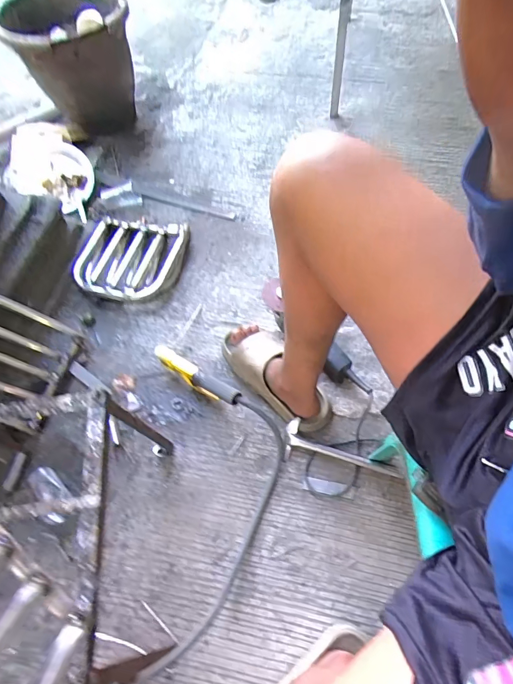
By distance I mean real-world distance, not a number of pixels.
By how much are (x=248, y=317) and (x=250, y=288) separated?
85mm

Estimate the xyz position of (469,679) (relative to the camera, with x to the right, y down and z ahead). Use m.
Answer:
(0.152, 0.243, 0.254)

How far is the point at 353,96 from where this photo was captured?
4.351ft

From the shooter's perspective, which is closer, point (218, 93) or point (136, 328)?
point (136, 328)

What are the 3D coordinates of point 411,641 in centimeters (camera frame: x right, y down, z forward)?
(12.6, 24.4, 29.4)

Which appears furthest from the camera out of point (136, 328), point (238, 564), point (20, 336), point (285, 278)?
point (136, 328)

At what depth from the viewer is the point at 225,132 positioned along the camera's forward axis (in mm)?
1350

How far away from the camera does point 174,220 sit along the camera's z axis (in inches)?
46.78

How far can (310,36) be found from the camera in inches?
61.68

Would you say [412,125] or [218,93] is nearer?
[412,125]

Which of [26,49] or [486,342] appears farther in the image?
[26,49]

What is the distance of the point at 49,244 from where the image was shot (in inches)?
40.38

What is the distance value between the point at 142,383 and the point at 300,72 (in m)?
1.231

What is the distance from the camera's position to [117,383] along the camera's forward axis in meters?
0.926

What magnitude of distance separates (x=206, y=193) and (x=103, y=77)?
44.6 cm

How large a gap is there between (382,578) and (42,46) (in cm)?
148.5

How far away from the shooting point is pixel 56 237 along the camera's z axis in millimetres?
1035

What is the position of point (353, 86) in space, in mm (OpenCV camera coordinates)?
(325, -829, 1351)

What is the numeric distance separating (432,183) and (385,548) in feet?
3.220

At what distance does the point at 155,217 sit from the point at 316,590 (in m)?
1.046

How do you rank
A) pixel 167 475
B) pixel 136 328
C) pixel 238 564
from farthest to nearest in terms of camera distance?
pixel 136 328 > pixel 167 475 > pixel 238 564

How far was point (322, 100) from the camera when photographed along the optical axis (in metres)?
1.370

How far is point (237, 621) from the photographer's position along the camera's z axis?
66.5 cm
